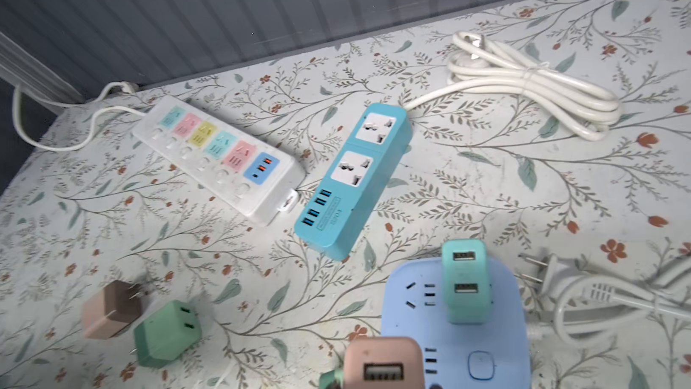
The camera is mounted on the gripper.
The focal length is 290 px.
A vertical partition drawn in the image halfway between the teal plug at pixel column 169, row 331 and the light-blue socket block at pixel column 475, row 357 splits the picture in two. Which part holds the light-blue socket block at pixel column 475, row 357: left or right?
Right
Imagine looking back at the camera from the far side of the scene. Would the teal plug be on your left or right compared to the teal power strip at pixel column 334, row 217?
Right
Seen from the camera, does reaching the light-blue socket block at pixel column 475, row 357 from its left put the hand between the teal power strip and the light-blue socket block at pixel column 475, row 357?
Yes
